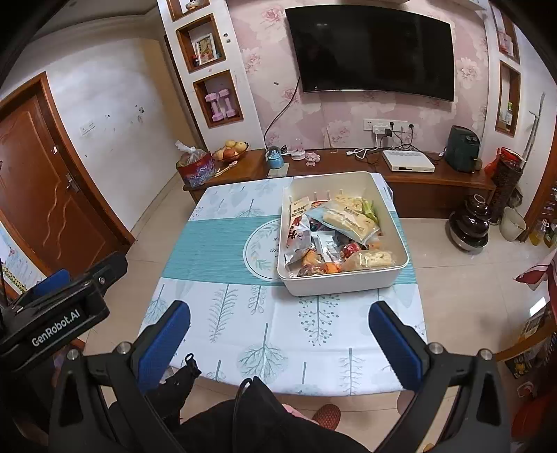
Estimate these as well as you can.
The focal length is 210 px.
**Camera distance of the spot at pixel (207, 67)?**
Roughly 0.998 metres from the viewpoint.

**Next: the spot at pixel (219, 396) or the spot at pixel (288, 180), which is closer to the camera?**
It looks like the spot at pixel (288, 180) is nearer.

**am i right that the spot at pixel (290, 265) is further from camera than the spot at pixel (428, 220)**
No

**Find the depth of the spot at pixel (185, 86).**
Its depth is about 1.099 metres.

